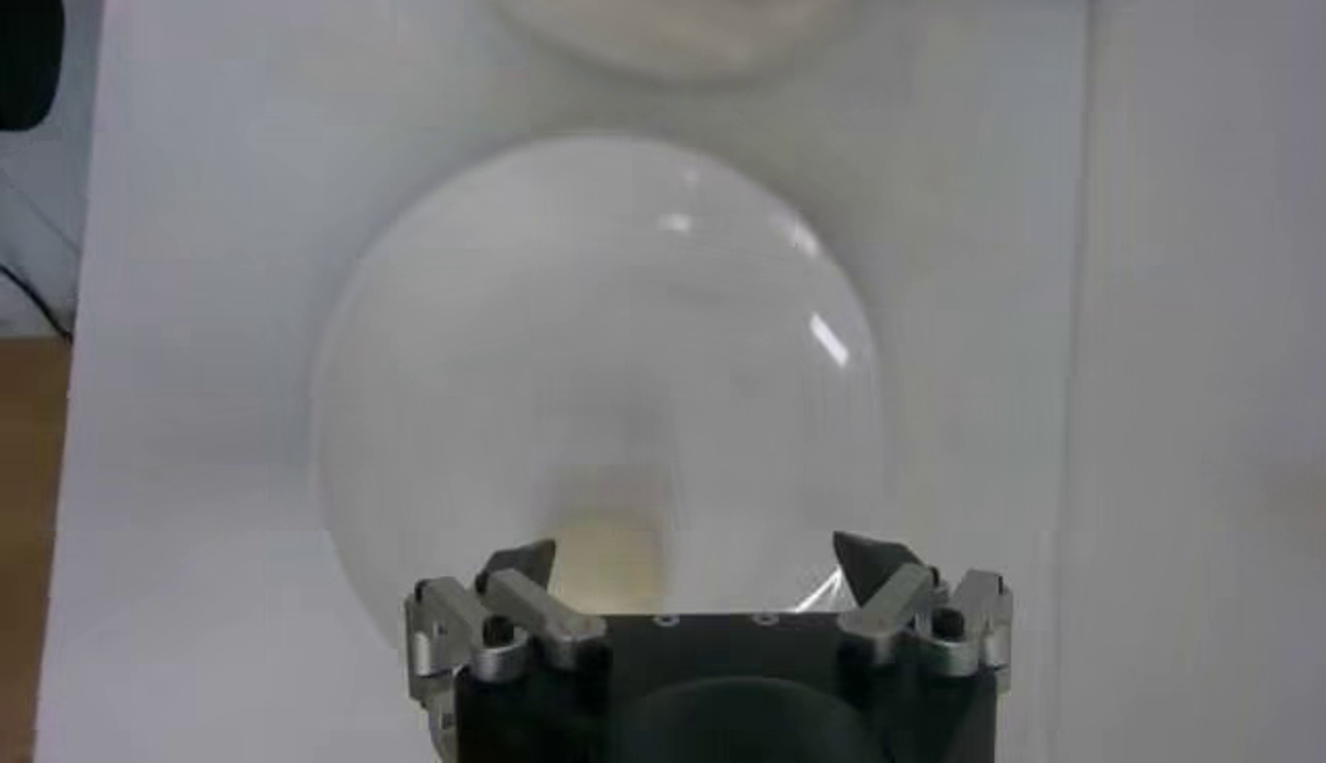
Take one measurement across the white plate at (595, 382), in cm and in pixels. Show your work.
Physical size ≈ 30.4 cm
Opposite edges: (313, 396), (876, 359)
Size in the image = √((876 − 313)² + (396 − 359)²) = 564 px
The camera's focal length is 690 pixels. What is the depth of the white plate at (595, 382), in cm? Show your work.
Distance from the camera = focal length × physical size ÷ size in the image = 690 × 30.4 ÷ 564 = 37.2 cm
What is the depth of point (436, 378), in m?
0.35
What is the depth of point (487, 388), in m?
0.36
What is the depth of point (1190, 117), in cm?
51.3
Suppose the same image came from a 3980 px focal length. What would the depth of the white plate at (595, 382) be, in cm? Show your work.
Distance from the camera = focal length × physical size ÷ size in the image = 3980 × 30.4 ÷ 564 = 214.5 cm
